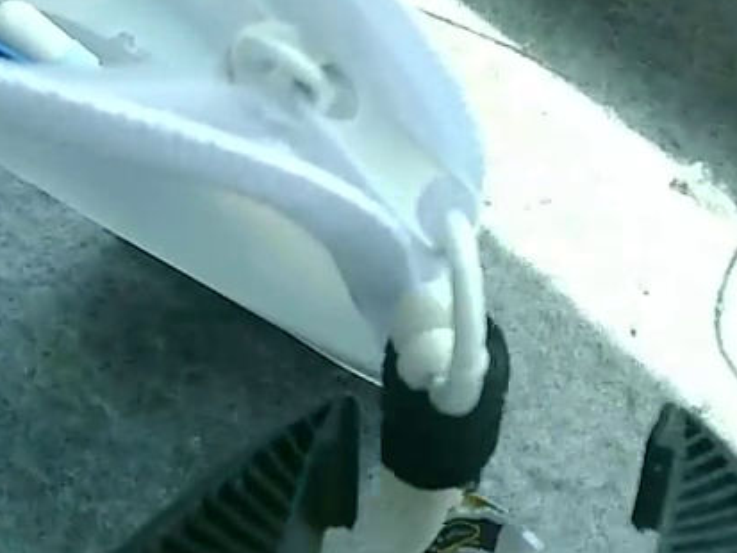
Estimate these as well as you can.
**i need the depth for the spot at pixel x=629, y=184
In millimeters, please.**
331 mm

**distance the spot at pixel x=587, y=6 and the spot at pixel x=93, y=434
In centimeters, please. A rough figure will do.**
29 cm

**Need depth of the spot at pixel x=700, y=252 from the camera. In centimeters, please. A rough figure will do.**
32 cm

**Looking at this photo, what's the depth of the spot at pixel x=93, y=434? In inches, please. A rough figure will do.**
10 in

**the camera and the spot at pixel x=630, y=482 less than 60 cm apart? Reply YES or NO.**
YES

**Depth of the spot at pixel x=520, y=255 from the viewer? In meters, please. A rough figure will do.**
0.31 m

